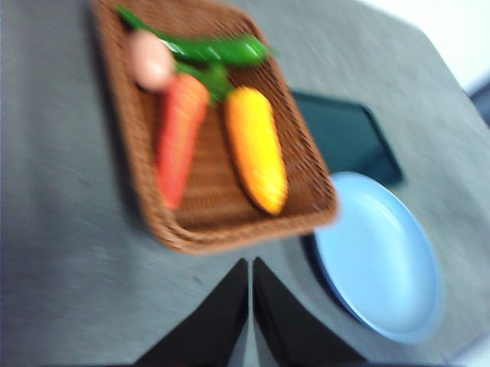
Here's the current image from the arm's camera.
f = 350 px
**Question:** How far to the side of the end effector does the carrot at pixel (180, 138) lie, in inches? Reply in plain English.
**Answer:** The side-to-side move that centers the gripper on the carrot at pixel (180, 138) is 2.5 in left.

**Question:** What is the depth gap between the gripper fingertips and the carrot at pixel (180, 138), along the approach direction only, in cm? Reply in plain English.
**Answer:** Measured along the approach axis, the fingertips are short of the carrot at pixel (180, 138) by 20.4 cm.

